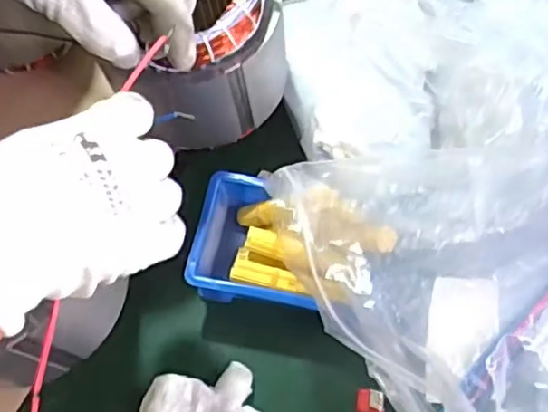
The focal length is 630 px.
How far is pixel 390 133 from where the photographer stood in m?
0.56

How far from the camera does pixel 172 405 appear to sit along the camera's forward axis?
488 mm

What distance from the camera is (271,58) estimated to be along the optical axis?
1.685ft

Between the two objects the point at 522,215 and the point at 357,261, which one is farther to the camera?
the point at 522,215

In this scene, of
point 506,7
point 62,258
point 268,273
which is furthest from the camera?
point 506,7

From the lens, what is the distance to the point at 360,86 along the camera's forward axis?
0.58m

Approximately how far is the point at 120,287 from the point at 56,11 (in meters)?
0.23

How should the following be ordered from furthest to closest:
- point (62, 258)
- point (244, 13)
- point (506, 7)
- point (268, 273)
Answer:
point (506, 7) → point (268, 273) → point (244, 13) → point (62, 258)

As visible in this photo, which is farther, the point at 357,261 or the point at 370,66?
the point at 370,66

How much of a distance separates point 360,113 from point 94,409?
0.33 metres

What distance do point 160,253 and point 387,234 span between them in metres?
0.18

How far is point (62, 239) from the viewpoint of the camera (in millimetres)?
309

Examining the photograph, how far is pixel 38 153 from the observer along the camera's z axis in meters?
0.30

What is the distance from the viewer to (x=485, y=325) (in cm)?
51.7

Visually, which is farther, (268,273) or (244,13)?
(268,273)

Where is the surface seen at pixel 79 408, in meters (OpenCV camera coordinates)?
(-0.153, 0.159, 0.515)

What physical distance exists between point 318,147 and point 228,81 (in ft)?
0.39

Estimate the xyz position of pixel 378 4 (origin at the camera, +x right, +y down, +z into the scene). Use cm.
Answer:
(10.0, -19.3, 59.5)

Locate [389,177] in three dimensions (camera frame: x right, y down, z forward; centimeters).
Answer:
(8.8, -2.1, 47.4)

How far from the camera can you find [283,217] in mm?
411

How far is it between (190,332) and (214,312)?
2.5 cm

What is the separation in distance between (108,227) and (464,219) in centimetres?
27.0

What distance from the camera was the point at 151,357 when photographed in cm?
52.2
